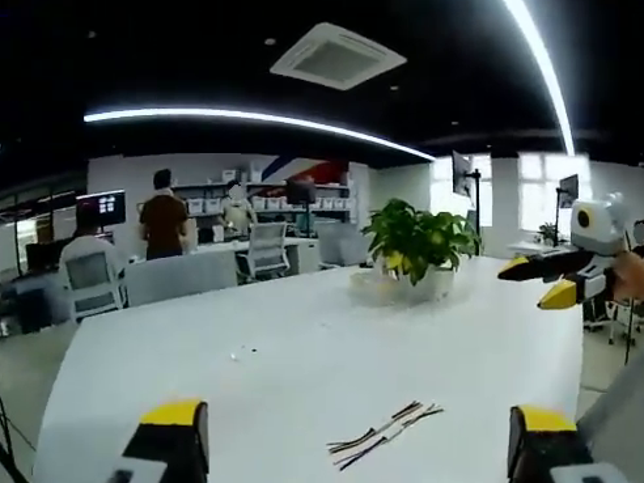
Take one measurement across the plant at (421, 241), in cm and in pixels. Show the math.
Actual span ≈ 32.6 cm
Endpoints: (374, 213), (458, 263)
Span in pixels = √((458 − 374)² + (263 − 213)²) = 98 px
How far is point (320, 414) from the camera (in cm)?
36.8
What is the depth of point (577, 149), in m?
3.696
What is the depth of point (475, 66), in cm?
219.4
